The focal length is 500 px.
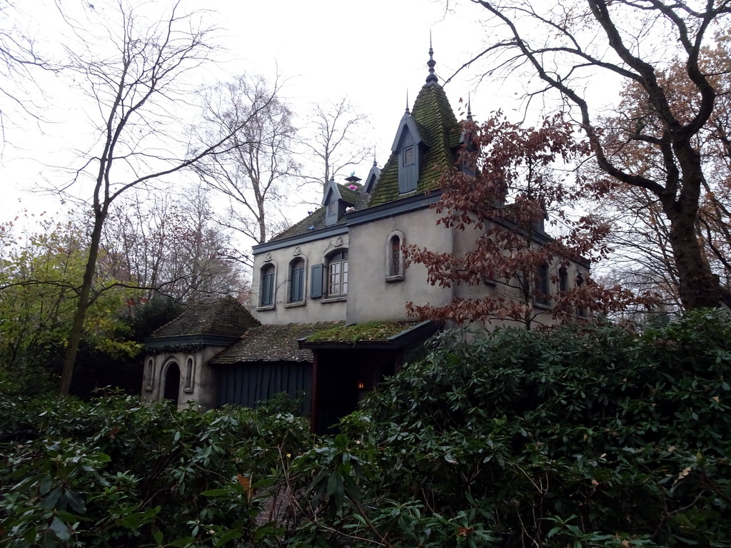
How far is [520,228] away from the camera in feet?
30.6

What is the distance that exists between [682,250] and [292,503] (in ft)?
26.0

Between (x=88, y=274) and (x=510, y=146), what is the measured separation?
27.6 ft

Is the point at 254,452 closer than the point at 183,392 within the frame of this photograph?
Yes

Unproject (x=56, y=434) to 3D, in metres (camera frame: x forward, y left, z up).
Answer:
(4.96, 3.09, -1.60)

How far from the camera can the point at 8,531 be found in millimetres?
2117

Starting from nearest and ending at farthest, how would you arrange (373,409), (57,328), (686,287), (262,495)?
(262,495) → (373,409) → (686,287) → (57,328)

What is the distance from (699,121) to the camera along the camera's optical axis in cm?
834

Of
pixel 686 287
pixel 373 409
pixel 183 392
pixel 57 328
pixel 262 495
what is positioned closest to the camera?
pixel 262 495

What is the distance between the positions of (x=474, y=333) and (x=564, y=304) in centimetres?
243

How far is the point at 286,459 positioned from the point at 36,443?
1787mm

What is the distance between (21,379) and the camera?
11016 millimetres

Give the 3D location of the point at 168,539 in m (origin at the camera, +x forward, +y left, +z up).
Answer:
(3.52, 1.39, -1.89)

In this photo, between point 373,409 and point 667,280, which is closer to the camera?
point 373,409

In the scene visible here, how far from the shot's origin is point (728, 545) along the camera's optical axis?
2680mm

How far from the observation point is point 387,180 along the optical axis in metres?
14.1

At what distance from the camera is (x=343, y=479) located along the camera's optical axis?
2613 mm

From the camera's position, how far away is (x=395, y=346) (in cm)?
1059

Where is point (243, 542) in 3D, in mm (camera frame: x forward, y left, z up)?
(2740, 676, -1484)

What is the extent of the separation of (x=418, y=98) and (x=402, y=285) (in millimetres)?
6339

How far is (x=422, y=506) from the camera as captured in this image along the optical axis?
2.91 m

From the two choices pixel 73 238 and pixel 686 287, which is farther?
pixel 73 238

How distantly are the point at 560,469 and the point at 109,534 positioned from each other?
2893mm
